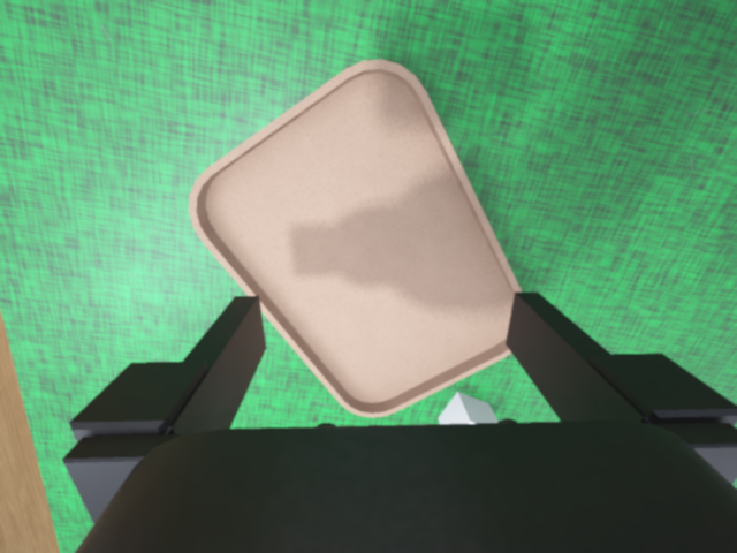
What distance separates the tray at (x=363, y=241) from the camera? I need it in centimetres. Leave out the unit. 20.4
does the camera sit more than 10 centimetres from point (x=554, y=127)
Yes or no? Yes
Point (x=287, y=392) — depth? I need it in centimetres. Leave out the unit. 24.8
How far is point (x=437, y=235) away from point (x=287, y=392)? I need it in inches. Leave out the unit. 6.3
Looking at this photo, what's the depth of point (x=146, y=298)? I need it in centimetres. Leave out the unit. 21.5
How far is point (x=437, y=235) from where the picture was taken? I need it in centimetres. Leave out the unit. 20.4
